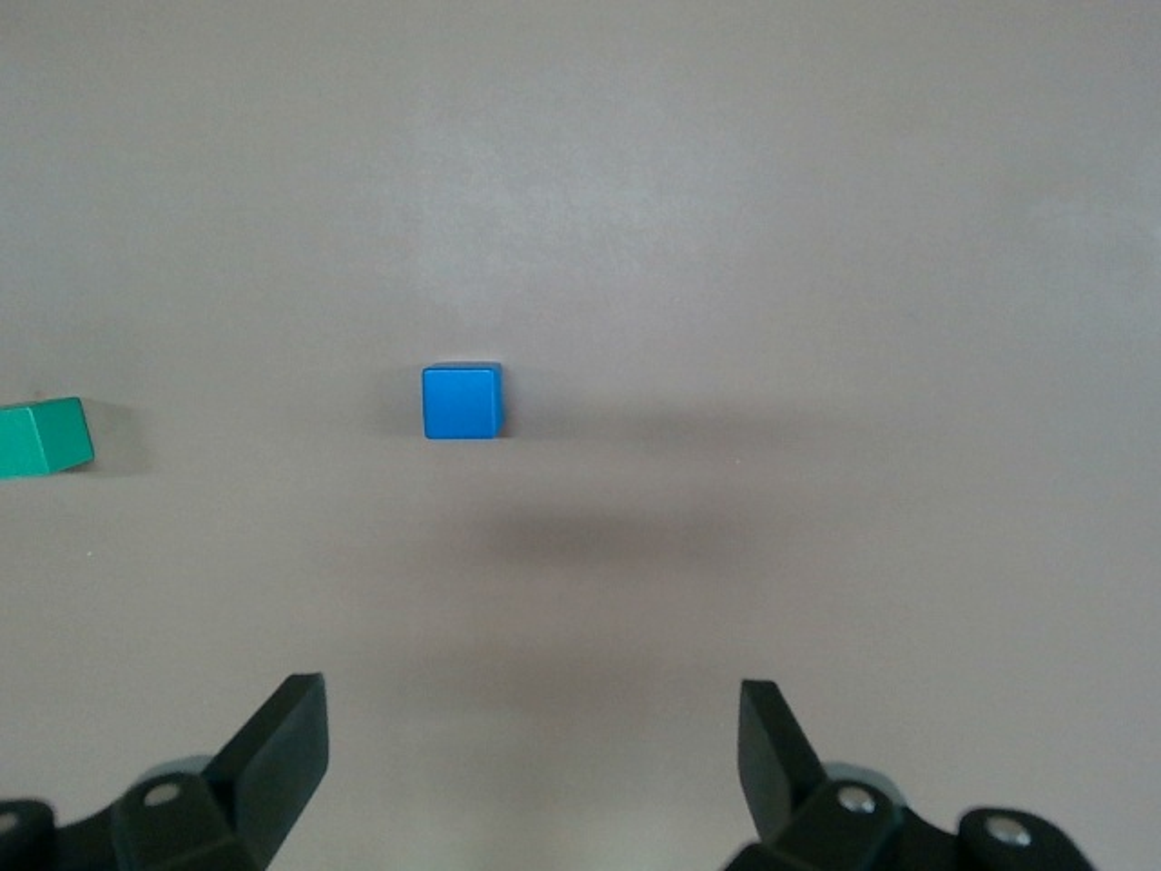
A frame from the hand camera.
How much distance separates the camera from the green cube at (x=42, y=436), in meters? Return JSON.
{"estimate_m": 0.493}

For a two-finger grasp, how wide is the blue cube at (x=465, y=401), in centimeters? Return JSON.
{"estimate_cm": 5.5}

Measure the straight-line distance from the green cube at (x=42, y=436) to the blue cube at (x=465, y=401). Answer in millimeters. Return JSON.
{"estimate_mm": 303}

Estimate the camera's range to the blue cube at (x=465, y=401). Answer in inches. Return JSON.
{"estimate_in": 19.1}

